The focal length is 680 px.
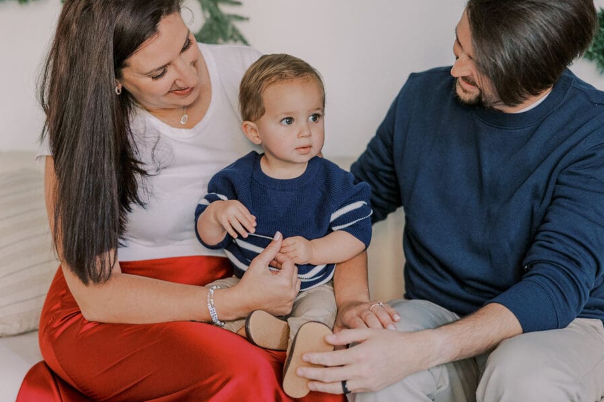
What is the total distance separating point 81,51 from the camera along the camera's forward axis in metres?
1.48

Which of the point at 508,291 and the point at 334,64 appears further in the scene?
the point at 334,64

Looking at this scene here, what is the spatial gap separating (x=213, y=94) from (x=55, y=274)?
2.28 feet

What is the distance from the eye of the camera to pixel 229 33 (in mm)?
2285

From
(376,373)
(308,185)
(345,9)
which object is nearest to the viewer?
(376,373)

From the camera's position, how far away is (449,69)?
1783 mm

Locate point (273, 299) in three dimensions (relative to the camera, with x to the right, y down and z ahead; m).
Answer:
(-0.06, 0.22, 1.51)

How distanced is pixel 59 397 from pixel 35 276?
0.49m

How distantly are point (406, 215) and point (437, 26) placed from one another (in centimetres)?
84

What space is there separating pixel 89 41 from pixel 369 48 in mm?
1101

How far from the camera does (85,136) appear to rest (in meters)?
1.50

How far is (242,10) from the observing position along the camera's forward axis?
230cm

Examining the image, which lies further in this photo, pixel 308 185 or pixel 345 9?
pixel 345 9

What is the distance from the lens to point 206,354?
1.45 meters

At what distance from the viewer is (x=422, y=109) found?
1.76 m

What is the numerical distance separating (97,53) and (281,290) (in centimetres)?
65

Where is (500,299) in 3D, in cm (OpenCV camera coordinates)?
(42, 21, 145)

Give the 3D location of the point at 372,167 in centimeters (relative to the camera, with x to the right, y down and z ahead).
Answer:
(19, -9, 187)

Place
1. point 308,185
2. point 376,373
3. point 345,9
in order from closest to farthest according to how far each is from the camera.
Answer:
point 376,373 → point 308,185 → point 345,9

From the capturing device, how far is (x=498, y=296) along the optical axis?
1459 mm

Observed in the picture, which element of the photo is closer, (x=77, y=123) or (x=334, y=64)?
(x=77, y=123)

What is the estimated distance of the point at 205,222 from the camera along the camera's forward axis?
1.61m

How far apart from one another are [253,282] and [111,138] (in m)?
0.45
